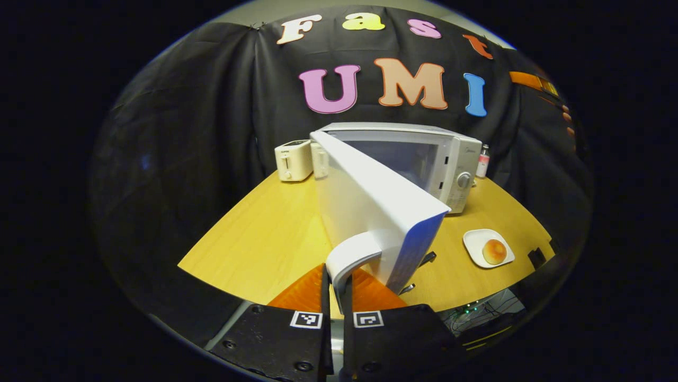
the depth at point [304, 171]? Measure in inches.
26.2 inches.
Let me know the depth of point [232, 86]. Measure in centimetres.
55.9 centimetres.
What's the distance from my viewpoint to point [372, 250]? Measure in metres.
0.106 metres.
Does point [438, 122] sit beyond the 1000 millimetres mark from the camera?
No.
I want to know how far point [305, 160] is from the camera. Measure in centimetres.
66.4 centimetres.
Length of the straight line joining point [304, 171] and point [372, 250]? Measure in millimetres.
600 millimetres.
